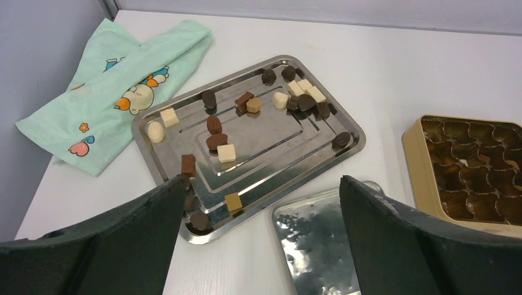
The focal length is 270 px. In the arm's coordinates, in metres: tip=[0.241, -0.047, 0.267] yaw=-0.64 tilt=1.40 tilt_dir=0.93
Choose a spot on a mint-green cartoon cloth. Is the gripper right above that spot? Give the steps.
Mint-green cartoon cloth: at (79, 126)
Where the gripper would land: (254, 252)
Gap right in the picture: about -0.286 m
Gap up in the picture: about 0.183 m
Picture right, in the arm's axes = (cos(yaw), sin(yaw)) = (cos(-0.64), sin(-0.64)) = (0.802, -0.597)
Picture up, in the arm's axes = (-sin(yaw), cos(yaw)) = (0.597, 0.802)
Move = gap right * picture right + gap up * picture up = -0.286 * (0.802, -0.597) + 0.183 * (0.597, 0.802) = (-0.120, 0.318) m
Target = tip + move = (0.241, -0.047) + (-0.120, 0.318) = (0.121, 0.271) m
Length of the move = sqrt((-0.120)^2 + 0.318^2) = 0.340 m
Lined up (within 0.02 m)? 0.340 >= 0.02, so no
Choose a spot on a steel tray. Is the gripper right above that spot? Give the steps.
Steel tray: at (281, 141)
Where the gripper would land: (254, 252)
Gap right in the picture: about 0.044 m
Gap up in the picture: about 0.182 m
Picture right, in the arm's axes = (cos(yaw), sin(yaw)) = (cos(-0.64), sin(-0.64)) = (0.802, -0.597)
Picture up, in the arm's axes = (-sin(yaw), cos(yaw)) = (0.597, 0.802)
Move = gap right * picture right + gap up * picture up = 0.044 * (0.802, -0.597) + 0.182 * (0.597, 0.802) = (0.144, 0.120) m
Target = tip + move = (0.241, -0.047) + (0.144, 0.120) = (0.385, 0.073) m
Length of the move = sqrt(0.144^2 + 0.120^2) = 0.187 m
Lined up (within 0.02 m)? 0.187 >= 0.02, so no
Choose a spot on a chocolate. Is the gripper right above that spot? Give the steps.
Chocolate: at (216, 141)
Where the gripper would land: (254, 252)
Gap right in the picture: about -0.066 m
Gap up in the picture: about 0.170 m
Picture right, in the arm's axes = (cos(yaw), sin(yaw)) = (cos(-0.64), sin(-0.64)) = (0.802, -0.597)
Picture up, in the arm's axes = (-sin(yaw), cos(yaw)) = (0.597, 0.802)
Move = gap right * picture right + gap up * picture up = -0.066 * (0.802, -0.597) + 0.170 * (0.597, 0.802) = (0.049, 0.176) m
Target = tip + move = (0.241, -0.047) + (0.049, 0.176) = (0.290, 0.129) m
Length of the move = sqrt(0.049^2 + 0.176^2) = 0.183 m
Lined up (within 0.02 m)? 0.183 >= 0.02, so no
